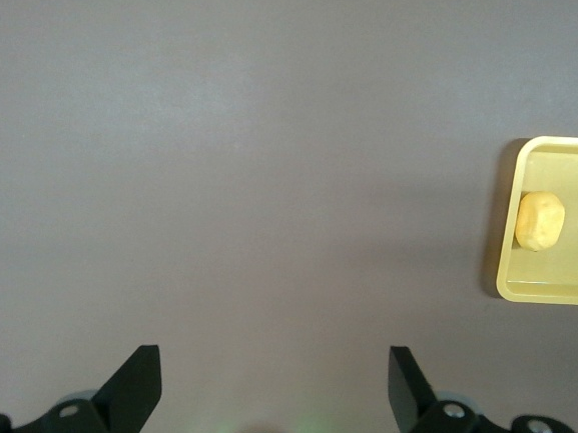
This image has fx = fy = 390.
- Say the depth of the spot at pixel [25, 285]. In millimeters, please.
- It's about 681 mm away.
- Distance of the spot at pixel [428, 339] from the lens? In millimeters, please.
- It's about 657 mm away.
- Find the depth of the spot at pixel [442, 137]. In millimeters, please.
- 594 mm, roughly.
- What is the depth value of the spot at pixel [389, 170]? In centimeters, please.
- About 60.8 cm from the camera.
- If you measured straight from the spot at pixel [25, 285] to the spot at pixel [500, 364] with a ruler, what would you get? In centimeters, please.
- I get 84.0 cm.
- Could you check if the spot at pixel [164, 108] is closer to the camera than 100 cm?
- yes
